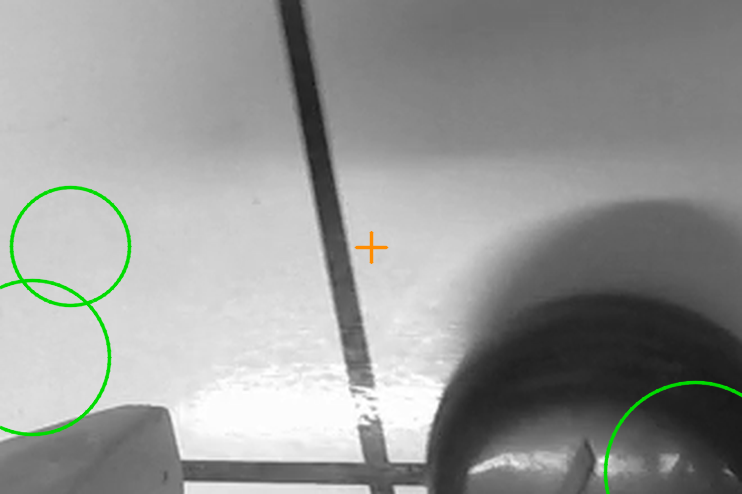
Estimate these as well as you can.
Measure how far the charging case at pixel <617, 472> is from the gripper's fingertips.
27 mm
